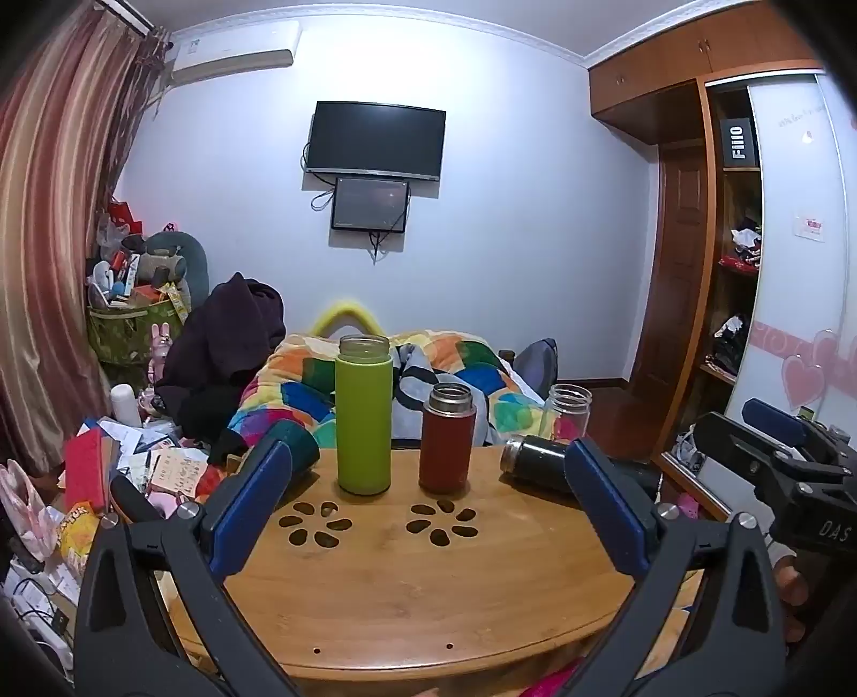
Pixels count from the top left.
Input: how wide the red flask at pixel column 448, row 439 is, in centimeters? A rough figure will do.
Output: 6 cm.
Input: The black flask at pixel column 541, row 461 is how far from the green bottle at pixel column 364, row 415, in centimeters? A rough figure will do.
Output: 22 cm.
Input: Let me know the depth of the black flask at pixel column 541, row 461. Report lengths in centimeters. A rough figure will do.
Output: 37 cm.
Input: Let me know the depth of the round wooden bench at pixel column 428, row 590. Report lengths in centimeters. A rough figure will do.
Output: 23 cm.
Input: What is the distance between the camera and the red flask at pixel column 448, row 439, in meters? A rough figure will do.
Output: 0.36 m.
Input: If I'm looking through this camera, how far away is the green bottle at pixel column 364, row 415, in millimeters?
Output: 341 mm.
